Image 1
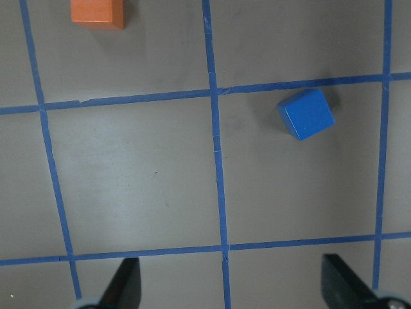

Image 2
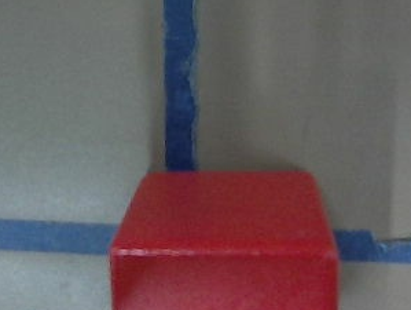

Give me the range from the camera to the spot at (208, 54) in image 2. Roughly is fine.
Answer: Roughly 17cm.
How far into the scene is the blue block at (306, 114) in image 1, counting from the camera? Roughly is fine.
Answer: It's roughly 37cm from the lens.
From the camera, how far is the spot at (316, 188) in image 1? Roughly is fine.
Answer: The spot at (316, 188) in image 1 sits about 44cm away.
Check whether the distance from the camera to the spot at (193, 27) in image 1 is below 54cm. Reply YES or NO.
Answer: YES.
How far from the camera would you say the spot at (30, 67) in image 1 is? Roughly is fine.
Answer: The spot at (30, 67) in image 1 sits about 41cm away.
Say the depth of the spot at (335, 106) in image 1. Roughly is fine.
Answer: The spot at (335, 106) in image 1 sits about 41cm away.
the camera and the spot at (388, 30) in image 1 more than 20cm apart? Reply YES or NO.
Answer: YES.
